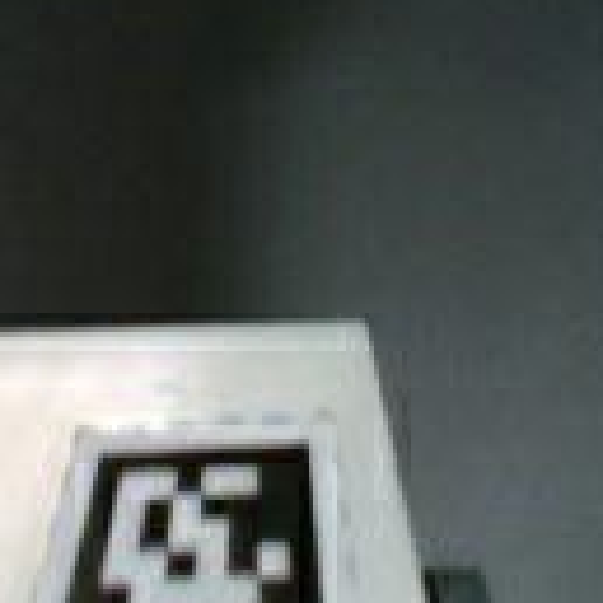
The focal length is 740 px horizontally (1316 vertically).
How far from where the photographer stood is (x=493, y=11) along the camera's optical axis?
0.122 metres

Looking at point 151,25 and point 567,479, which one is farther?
point 567,479

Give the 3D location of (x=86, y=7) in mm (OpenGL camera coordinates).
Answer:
(-35, 27, -117)

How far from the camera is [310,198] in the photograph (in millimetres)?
127

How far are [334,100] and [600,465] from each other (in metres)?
0.064

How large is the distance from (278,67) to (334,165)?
0.045 ft

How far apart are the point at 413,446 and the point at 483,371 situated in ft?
0.049

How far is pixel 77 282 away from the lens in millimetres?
126

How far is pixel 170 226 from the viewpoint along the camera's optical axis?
12.6 centimetres

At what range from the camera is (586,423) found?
0.140m

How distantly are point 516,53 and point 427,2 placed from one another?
0.053 feet

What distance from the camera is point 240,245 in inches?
5.02

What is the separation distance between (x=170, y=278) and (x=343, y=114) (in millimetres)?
34

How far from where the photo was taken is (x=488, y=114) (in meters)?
0.126

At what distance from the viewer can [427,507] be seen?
0.141 m

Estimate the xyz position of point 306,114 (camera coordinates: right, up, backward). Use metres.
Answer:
(0.001, 0.018, -0.124)

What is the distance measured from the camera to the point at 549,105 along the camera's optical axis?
0.127m

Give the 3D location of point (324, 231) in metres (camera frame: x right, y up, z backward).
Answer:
(0.004, 0.007, -0.128)

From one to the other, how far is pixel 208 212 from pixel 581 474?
0.075 meters

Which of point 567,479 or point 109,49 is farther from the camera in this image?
point 567,479
